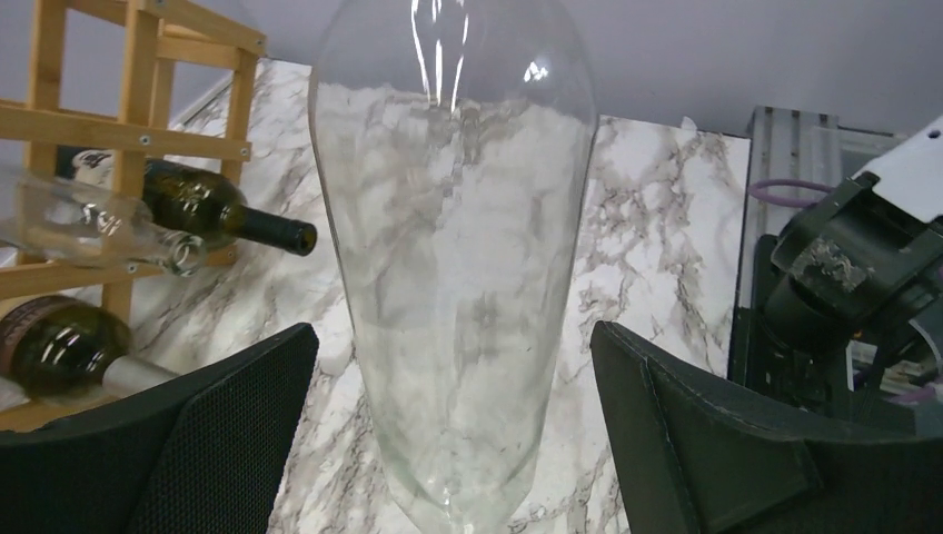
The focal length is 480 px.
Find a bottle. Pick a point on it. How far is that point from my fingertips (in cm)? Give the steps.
Where the fingertips would meet: at (452, 334), depth ≈ 14.9 cm
Bottle: at (67, 349), depth ≈ 33.2 cm
Ahead = object depth - fingertip depth = 33.2 - 14.9 = 18.3 cm
Right of the fingertips ≈ -27.8 cm
Down from the fingertips ≈ 3.5 cm
Total distance = √(ahead² + right² + down²) = √(18.3² + (-27.8)² + 3.5²) = 33.5 cm
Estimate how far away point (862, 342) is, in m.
0.395
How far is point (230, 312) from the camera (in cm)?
46.2
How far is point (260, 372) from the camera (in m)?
0.110
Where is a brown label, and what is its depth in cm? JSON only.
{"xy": [25, 310], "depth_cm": 33.2}
